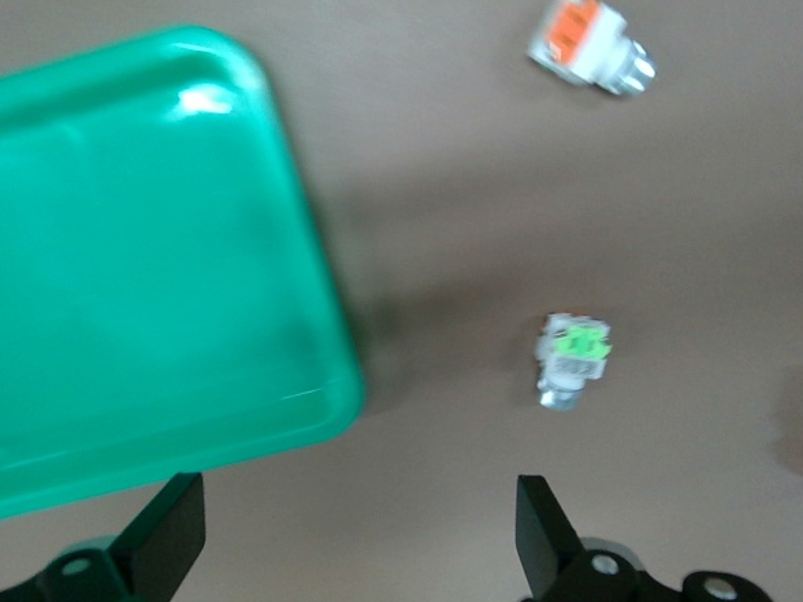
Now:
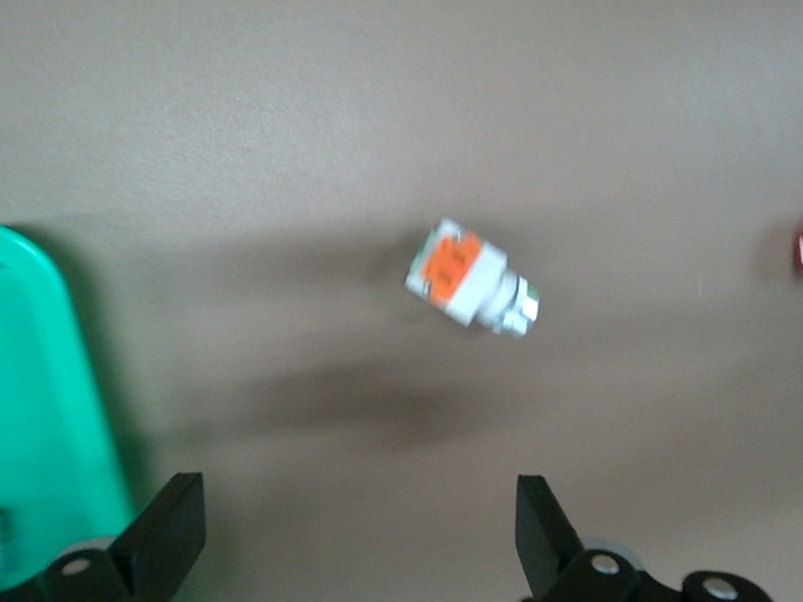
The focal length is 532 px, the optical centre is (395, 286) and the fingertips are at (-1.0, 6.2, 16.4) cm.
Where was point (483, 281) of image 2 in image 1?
[603, 45]
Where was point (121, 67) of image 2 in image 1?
out of view
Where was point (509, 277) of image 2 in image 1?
[626, 43]
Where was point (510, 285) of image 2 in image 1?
[627, 51]
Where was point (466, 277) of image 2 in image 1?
[587, 40]
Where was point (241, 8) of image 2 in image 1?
out of view
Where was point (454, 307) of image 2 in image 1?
[577, 69]
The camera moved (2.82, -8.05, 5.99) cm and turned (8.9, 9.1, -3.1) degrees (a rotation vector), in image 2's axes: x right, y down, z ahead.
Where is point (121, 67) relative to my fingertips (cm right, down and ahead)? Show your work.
In image 1: out of view, so can't triangulate
Estimated depth ≈ 24.5 cm
Right of the camera ≈ -12.8 cm
Down from the camera ≈ -10.2 cm
Offset = (right, down, depth) − fingertips = (-12.8, -10.2, 24.5) − (-1.0, 6.2, 16.4) = (-11.8, -16.4, 8.1) cm
Would the fingertips close on that exact spot? no
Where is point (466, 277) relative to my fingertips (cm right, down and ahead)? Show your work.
In image 1: (587, 40)
Lens distortion: small
Corrected for the turn = (587, 40) rotated by (-8.9, -9.1, 3.1) degrees = (498, 150)
Parallax in y = 150 − 277 = -127 px
Pixels from centre = 150 − 286 = -136 px
Depth = (focal length × move down − pixels from centre × move ahead) ÷ parallax = (532 × (-8.05) − (-136) × 5.99) ÷ (-127) = (-4282.6 − (-814.64)) ÷ (-127) = -3467.96 ÷ (-127) = 27.3 cm
Right of the camera = (x − centre x) × depth ÷ focal length = (466 − 395) × 27.3 ÷ 532 = 3.6 cm
Down from the camera = (y − centre y) × depth ÷ focal length = (277 − 286) × 27.3 ÷ 532 = -0.5 cm
Offset = (right, down, depth) − fingertips = (3.6, -0.5, 27.3) − (-1.0, 6.2, 16.4) = (4.6, -6.7, 10.9) cm
Would the fingertips close on that exact spot? no
